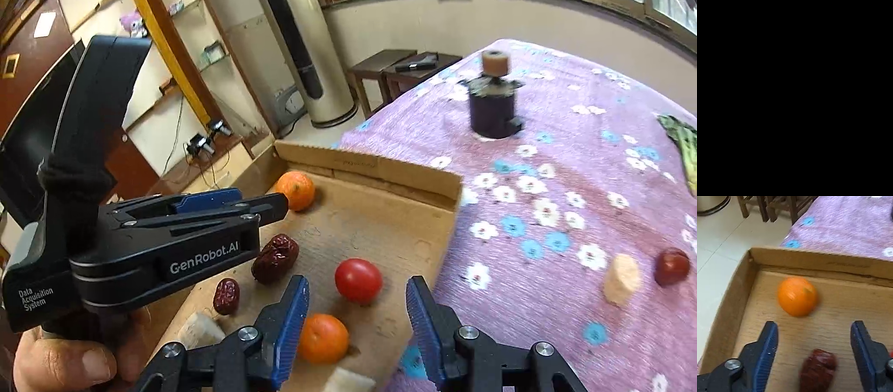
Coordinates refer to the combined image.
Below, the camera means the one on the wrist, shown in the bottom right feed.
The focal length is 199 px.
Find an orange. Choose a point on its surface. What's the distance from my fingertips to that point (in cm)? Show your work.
Where the fingertips would meet: pixel (813, 326), depth ≈ 13.1 cm
Orange: pixel (797, 296), depth ≈ 17.1 cm
Forward = object depth - fingertip depth = 17.1 - 13.1 = 4.0 cm
Right of the fingertips ≈ -1.4 cm
Down from the fingertips ≈ -1.6 cm
Straight-line distance = sqrt(forward^2 + right^2 + down^2) = sqrt(4.0^2 + (-1.4)^2 + (-1.6)^2) = 4.5 cm
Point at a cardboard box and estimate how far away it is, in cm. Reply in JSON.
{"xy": [840, 261], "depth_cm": 19.8}
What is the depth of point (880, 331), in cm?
18.4
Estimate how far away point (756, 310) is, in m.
0.192
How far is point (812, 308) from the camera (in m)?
0.181
